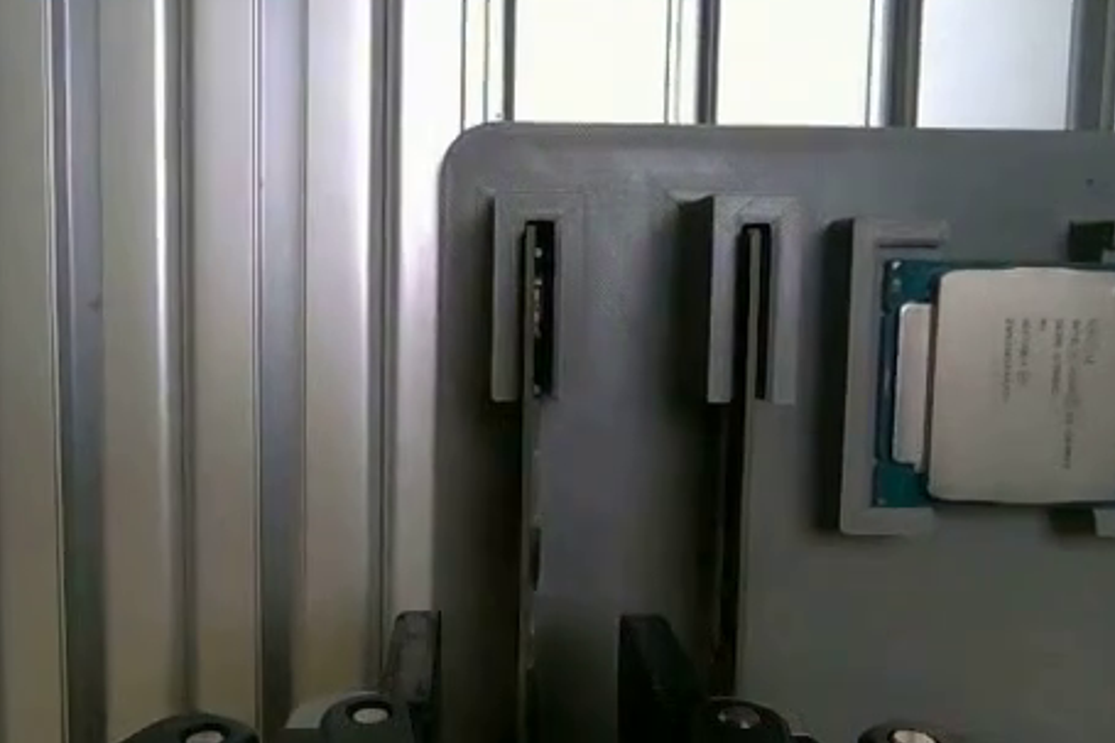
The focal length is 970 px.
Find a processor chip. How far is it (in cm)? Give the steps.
Pixel: (1035, 378)
Edge pixels: (1030, 504), (1042, 269)
Apparent span = √((1042 - 1030)² + (504 - 269)²) = 235 px
Real span ≈ 4.2 cm
Depth = focal length · real span / apparent span = 970 · 4.2 / 235 = 17.3 cm
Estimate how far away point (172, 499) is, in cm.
19.3
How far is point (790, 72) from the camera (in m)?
0.187
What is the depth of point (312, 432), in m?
0.191
